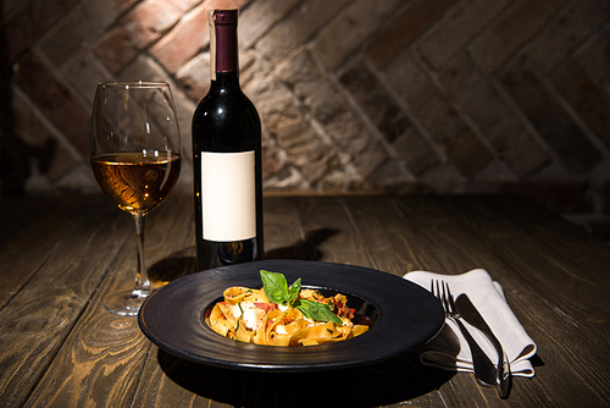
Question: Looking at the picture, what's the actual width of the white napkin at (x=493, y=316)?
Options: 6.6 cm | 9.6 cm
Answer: 9.6 cm

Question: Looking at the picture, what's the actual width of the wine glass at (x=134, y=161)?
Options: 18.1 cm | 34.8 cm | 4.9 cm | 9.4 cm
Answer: 9.4 cm

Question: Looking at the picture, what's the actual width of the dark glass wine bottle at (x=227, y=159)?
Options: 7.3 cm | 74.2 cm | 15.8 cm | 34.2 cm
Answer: 7.3 cm

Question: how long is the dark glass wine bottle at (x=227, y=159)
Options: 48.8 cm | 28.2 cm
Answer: 28.2 cm

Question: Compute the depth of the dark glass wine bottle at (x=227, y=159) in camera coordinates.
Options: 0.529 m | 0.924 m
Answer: 0.924 m

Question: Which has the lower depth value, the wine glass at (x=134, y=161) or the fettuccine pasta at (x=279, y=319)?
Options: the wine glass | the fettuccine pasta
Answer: the fettuccine pasta

